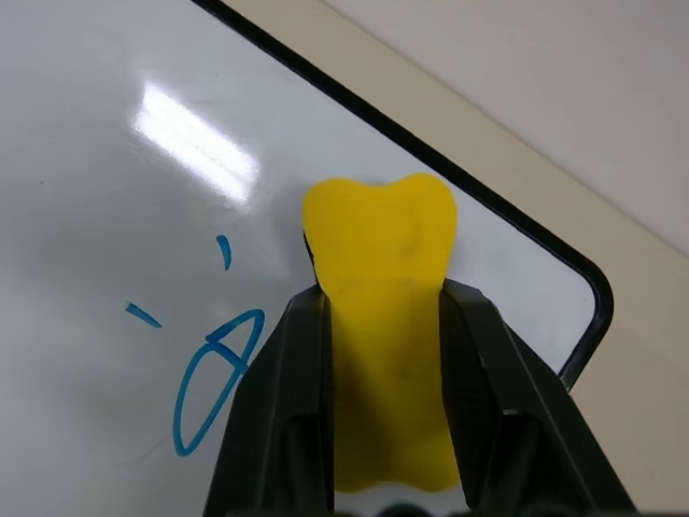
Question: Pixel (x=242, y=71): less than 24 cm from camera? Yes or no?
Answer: yes

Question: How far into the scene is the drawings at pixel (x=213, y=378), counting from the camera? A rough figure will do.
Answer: 11 cm

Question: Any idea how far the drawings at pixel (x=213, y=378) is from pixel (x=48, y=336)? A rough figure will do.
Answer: 4 cm

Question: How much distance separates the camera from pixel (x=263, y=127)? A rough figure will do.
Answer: 12 cm

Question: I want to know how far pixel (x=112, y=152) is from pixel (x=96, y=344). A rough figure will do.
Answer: 5 cm

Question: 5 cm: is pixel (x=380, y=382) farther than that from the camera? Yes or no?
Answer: yes

